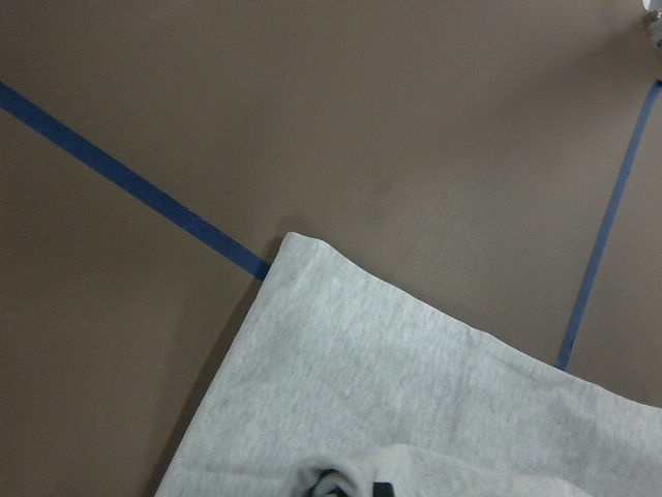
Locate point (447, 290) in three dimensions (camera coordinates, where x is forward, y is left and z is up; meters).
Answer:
(0.304, -0.073, -0.025)

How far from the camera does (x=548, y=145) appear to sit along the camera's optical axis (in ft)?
1.182

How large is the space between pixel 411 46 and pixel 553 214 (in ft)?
0.519

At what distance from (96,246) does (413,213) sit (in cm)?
17.9

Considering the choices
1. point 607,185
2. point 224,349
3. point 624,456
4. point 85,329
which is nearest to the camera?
point 85,329

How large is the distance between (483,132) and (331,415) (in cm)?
21.6

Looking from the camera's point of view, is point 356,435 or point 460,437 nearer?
point 356,435

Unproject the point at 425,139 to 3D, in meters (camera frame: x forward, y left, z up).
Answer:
(0.314, -0.061, 0.073)

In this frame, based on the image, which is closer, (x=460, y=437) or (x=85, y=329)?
(x=85, y=329)

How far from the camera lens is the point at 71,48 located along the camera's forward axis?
9.20 inches

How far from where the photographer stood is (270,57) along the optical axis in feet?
0.908

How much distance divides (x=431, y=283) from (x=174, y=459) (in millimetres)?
173

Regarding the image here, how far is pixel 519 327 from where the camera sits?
12.73 inches

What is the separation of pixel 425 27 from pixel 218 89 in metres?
0.156

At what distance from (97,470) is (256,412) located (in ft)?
0.240

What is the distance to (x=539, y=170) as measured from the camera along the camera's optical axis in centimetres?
35.2

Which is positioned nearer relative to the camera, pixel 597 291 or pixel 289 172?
pixel 289 172

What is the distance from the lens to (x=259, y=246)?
257 mm

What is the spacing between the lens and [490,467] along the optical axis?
290mm

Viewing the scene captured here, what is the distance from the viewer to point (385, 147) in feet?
0.985

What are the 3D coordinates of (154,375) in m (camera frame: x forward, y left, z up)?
(0.226, 0.083, -0.058)

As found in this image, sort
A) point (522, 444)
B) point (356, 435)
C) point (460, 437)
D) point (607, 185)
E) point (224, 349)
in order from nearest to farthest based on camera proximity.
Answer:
point (224, 349), point (356, 435), point (460, 437), point (522, 444), point (607, 185)

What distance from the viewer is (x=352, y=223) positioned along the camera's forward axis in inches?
11.13
